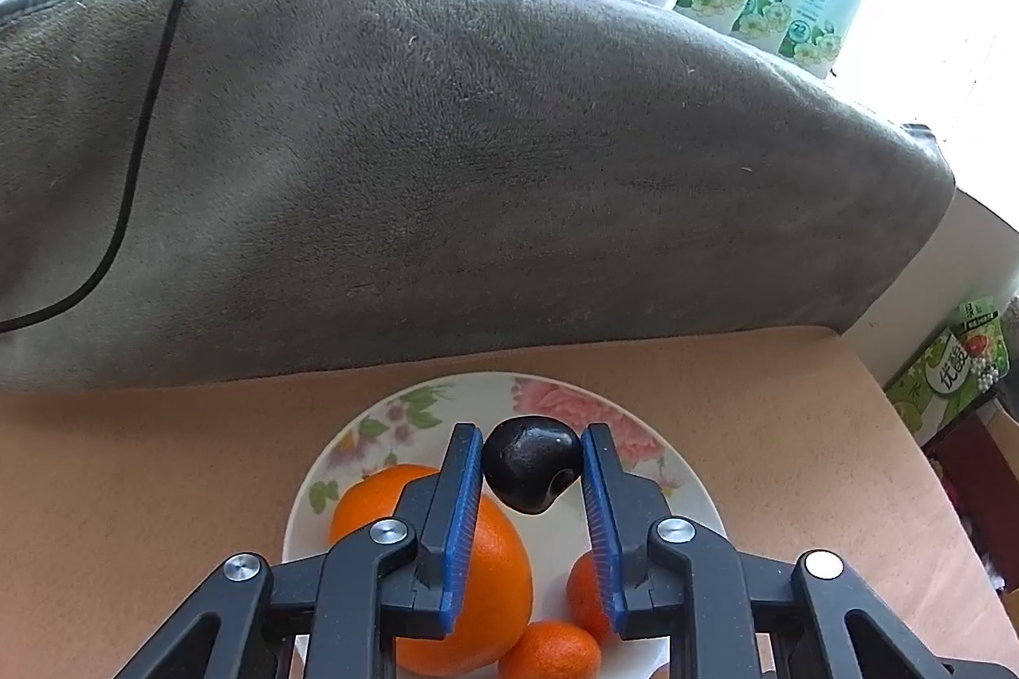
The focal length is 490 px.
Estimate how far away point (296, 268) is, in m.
0.155
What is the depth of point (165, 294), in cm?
14.0
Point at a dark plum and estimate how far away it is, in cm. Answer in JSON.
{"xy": [530, 463], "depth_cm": 10.8}
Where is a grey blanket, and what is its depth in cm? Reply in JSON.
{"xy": [422, 141], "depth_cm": 14.3}
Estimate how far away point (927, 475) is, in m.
0.287
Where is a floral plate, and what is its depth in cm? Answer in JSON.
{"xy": [351, 461], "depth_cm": 17.9}
